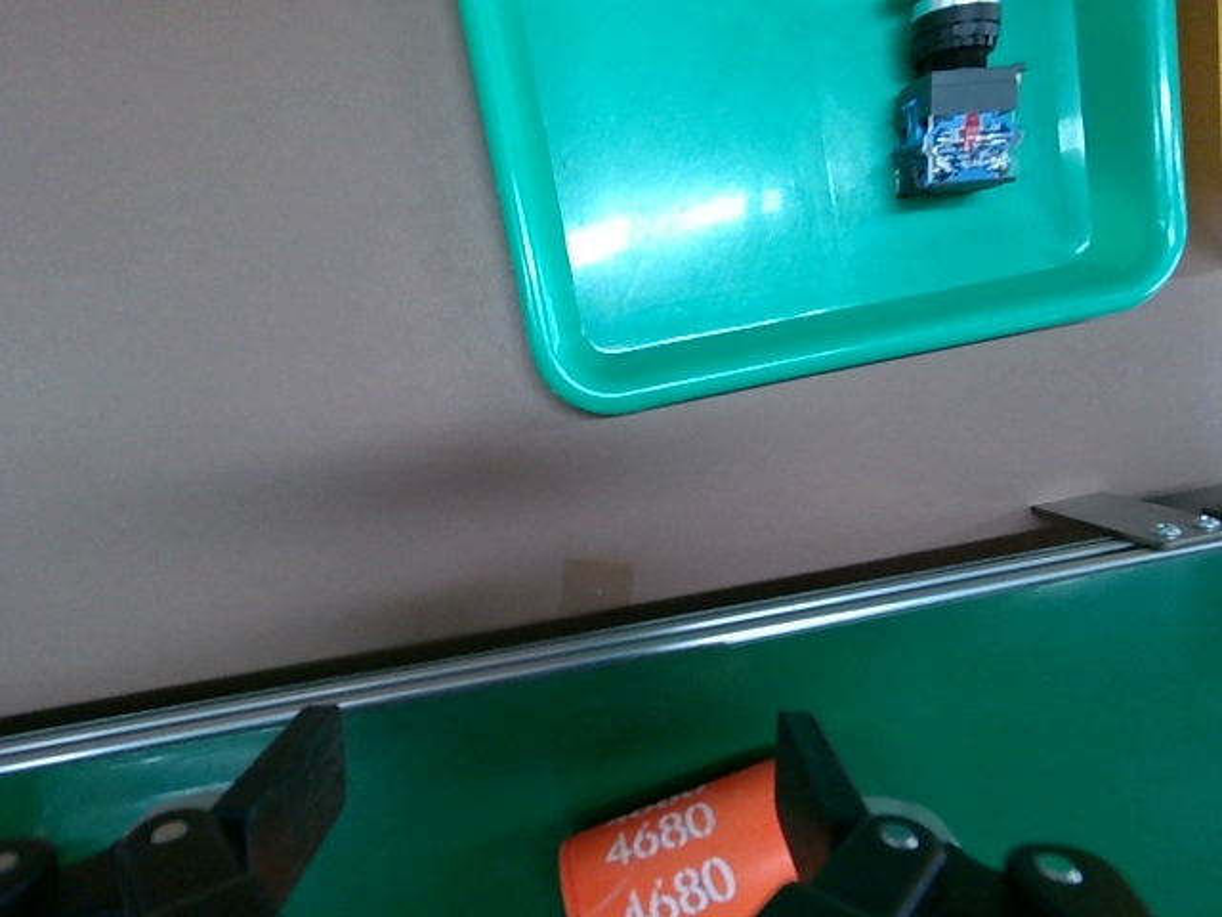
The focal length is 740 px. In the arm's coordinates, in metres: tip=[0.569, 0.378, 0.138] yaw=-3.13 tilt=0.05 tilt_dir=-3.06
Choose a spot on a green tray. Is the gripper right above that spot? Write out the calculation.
Green tray: at (715, 239)
Spot straight below the gripper: (568, 567)
Error right in the picture: about 0.061 m
Error up in the picture: about 0.131 m
Picture right, in the arm's axes = (cos(yaw), sin(yaw)) = (cos(-3.13), sin(-3.13)) = (-1.000, -0.012)
Picture up, in the arm's axes = (-sin(yaw), cos(yaw)) = (0.012, -1.000)
Move = error right * picture right + error up * picture up = 0.061 * (-1.000, -0.012) + 0.131 * (0.012, -1.000) = (-0.059, -0.132) m
Goal = tip + move = (0.569, 0.378) + (-0.059, -0.132) = (0.510, 0.246) m
Length of the move = sqrt((-0.059)^2 + (-0.132)^2) = 0.145 m
Lined up (within 0.02 m)? 0.145 >= 0.02, so no
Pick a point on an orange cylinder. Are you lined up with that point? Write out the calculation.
Orange cylinder: at (701, 851)
Spot straight below the gripper: (568, 567)
Error right in the picture: about 0.041 m
Error up in the picture: about -0.077 m
Picture right, in the arm's axes = (cos(yaw), sin(yaw)) = (cos(-3.13), sin(-3.13)) = (-1.000, -0.012)
Picture up, in the arm's axes = (-sin(yaw), cos(yaw)) = (0.012, -1.000)
Move = error right * picture right + error up * picture up = 0.041 * (-1.000, -0.012) + (-0.077) * (0.012, -1.000) = (-0.042, 0.077) m
Goal = tip + move = (0.569, 0.378) + (-0.042, 0.077) = (0.527, 0.455) m
Length of the move = sqrt((-0.042)^2 + 0.077^2) = 0.088 m
Lined up (within 0.02 m)? 0.088 >= 0.02, so no
